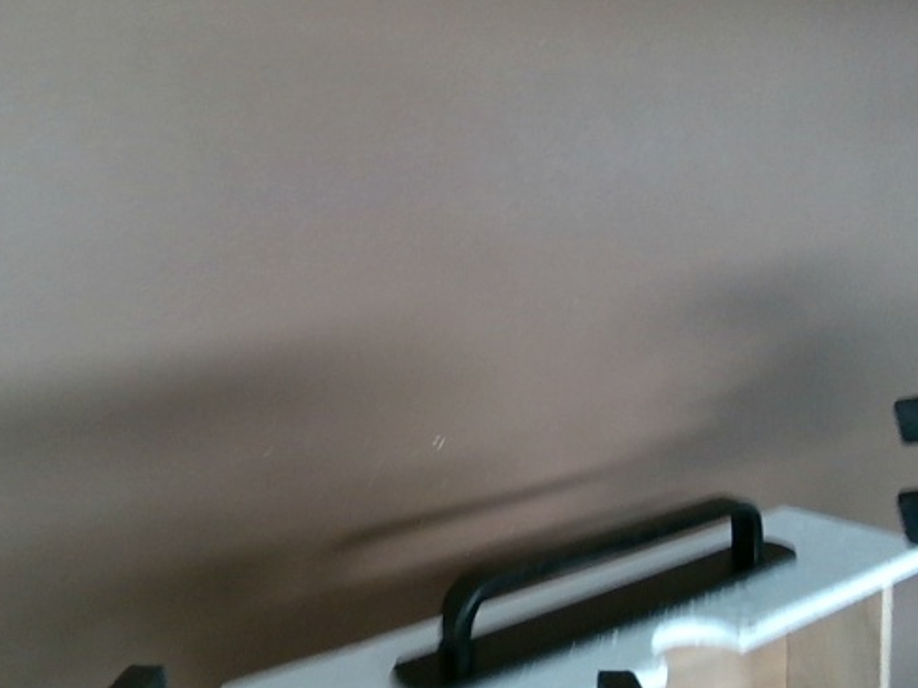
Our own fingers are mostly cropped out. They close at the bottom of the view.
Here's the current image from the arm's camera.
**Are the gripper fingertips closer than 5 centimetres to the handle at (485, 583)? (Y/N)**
N

